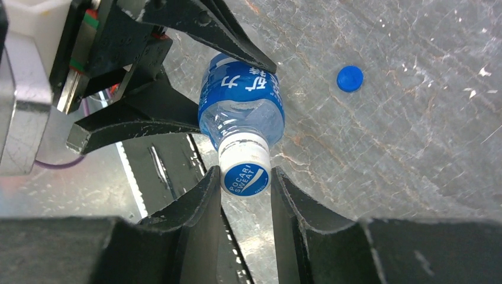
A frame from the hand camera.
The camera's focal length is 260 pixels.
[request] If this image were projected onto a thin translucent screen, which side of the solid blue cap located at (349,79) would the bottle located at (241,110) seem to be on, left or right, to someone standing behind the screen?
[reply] Right.
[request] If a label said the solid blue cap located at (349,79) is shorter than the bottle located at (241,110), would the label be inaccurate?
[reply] No.
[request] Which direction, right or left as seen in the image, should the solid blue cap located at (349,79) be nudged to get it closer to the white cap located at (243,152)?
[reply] Left.
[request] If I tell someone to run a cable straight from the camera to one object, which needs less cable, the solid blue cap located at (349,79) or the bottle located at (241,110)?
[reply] The bottle.
